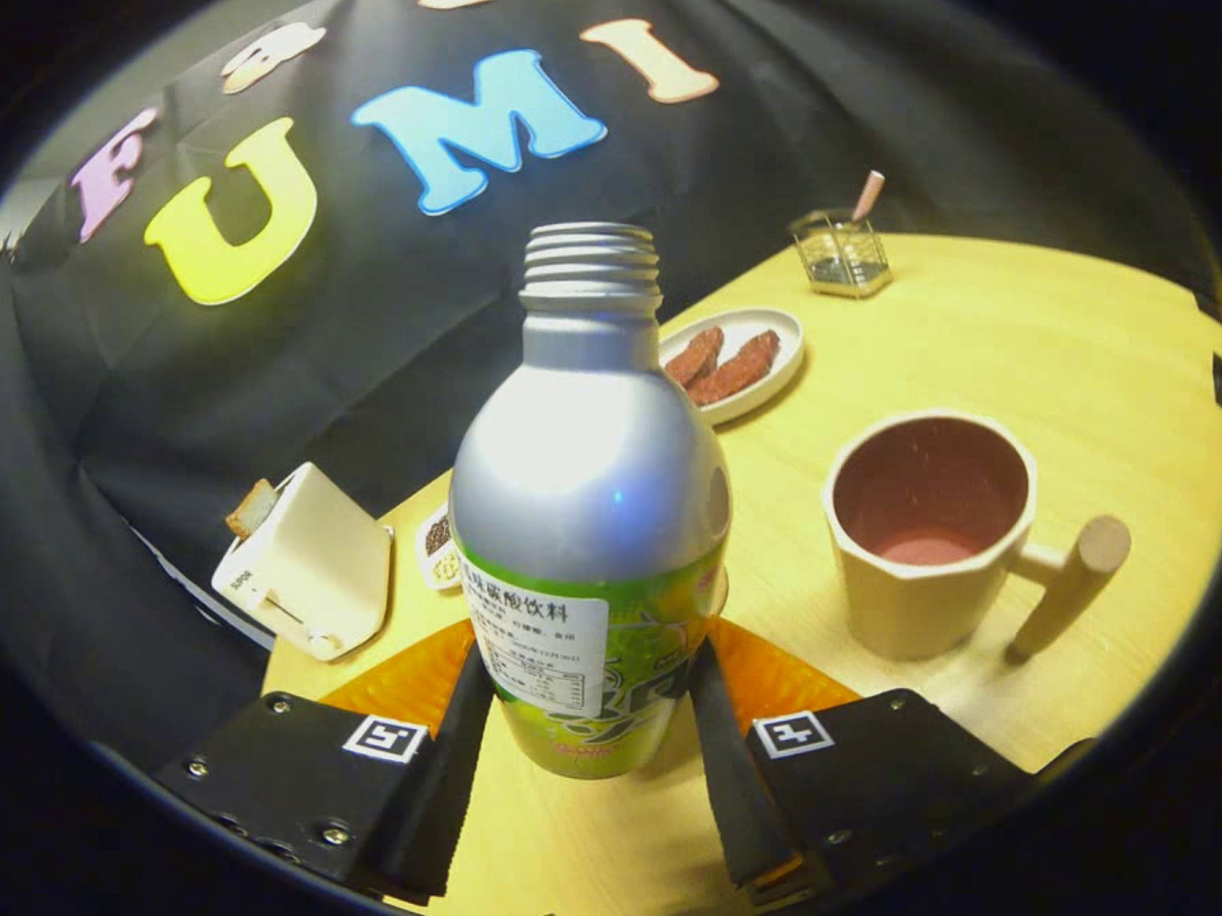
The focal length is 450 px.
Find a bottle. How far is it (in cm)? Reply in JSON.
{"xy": [587, 474], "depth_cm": 7.6}
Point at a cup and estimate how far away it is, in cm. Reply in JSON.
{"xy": [910, 515], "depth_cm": 17.5}
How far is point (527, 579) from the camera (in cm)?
7.8
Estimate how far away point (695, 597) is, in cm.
8.8
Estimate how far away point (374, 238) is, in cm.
49.9
